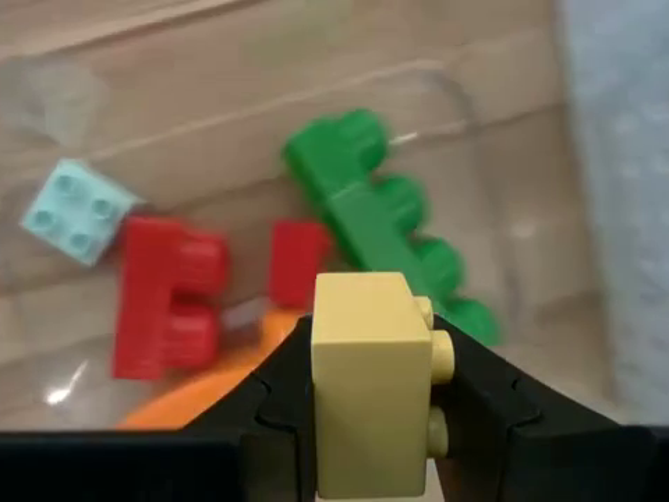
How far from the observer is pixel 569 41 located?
21.2 centimetres

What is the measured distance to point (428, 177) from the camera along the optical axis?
216mm

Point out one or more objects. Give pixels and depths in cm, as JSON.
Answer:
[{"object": "pale yellow brick", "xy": [368, 374], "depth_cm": 7.5}]

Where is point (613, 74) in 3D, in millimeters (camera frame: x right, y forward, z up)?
(118, 191, 75)

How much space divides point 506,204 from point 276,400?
0.611ft

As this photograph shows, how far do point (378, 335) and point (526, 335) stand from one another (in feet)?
0.592

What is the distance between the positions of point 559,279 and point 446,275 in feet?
0.254

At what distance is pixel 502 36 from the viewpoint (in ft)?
0.697

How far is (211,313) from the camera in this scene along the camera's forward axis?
18.8cm

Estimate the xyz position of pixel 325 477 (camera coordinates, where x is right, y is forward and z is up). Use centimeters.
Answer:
(-0.2, 8.0, -4.0)

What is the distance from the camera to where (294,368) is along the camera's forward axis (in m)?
0.076

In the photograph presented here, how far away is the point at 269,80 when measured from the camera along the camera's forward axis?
0.670 feet

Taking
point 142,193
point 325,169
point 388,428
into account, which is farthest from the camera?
point 142,193

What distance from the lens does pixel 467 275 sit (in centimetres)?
22.2

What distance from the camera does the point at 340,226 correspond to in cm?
18.1

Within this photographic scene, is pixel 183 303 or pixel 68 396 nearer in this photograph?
pixel 183 303

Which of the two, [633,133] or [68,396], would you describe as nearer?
[633,133]

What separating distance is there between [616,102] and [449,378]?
0.578ft
